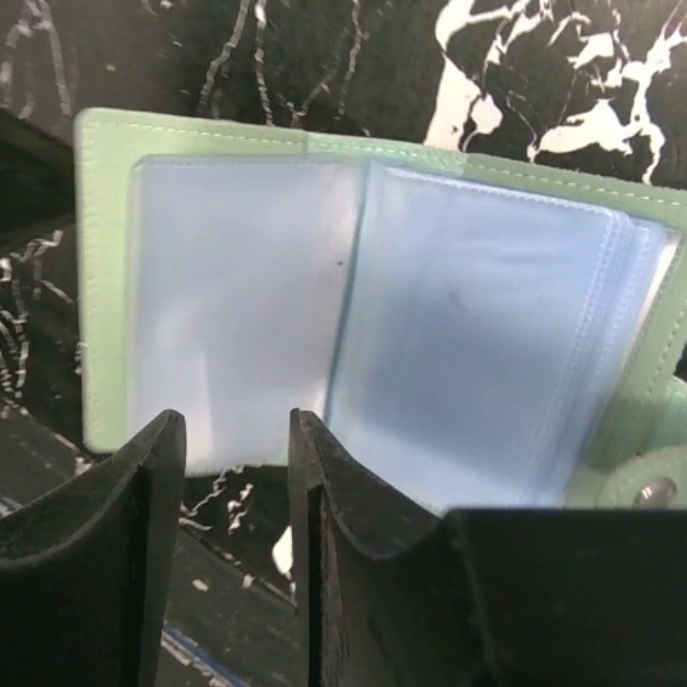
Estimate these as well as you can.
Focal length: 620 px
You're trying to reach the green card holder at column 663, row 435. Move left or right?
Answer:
right
